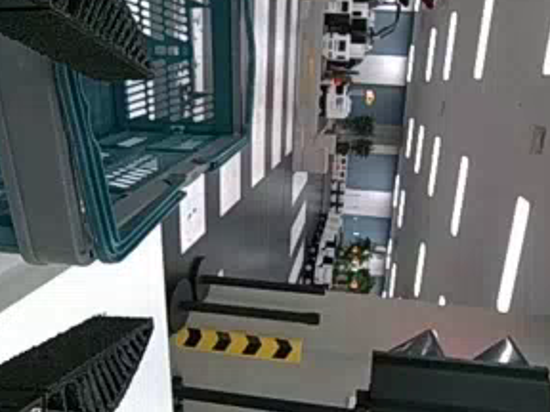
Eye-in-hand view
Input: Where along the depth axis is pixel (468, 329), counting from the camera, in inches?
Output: About 107.3 in.
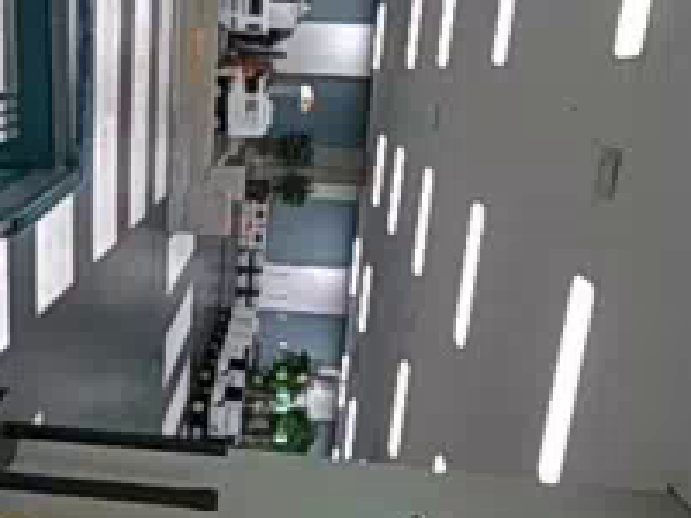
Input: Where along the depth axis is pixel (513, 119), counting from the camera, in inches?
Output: About 234.6 in.
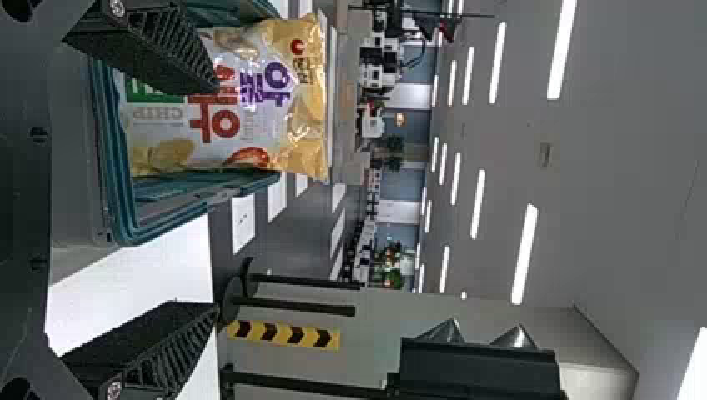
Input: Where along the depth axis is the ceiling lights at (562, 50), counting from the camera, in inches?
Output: About 140.8 in.
